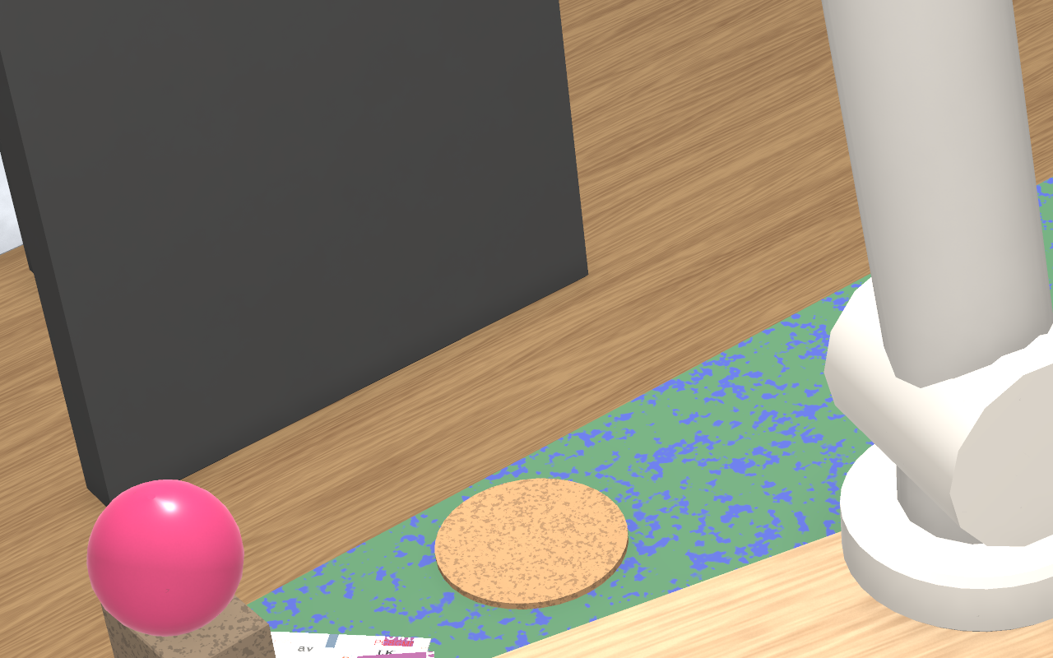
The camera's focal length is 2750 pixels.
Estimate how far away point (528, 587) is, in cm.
139.8
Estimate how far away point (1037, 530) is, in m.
1.320
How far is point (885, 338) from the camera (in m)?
1.308
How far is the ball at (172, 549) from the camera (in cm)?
113.9
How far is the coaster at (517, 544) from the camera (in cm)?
143.9
